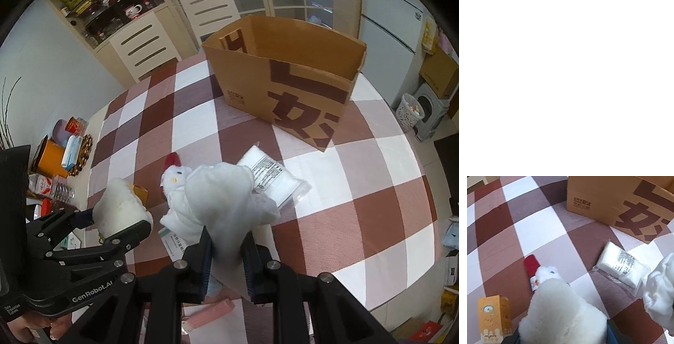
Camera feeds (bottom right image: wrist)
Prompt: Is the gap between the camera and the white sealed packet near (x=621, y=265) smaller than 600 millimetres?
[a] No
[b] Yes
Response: b

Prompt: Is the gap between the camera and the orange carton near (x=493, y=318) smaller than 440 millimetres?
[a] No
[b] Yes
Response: b

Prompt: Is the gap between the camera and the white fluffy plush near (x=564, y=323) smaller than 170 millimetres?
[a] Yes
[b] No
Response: a

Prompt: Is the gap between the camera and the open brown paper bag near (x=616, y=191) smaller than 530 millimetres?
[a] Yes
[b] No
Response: a

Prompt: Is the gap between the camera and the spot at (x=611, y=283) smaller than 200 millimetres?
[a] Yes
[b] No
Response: b

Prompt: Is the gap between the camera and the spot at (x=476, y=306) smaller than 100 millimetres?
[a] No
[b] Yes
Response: a

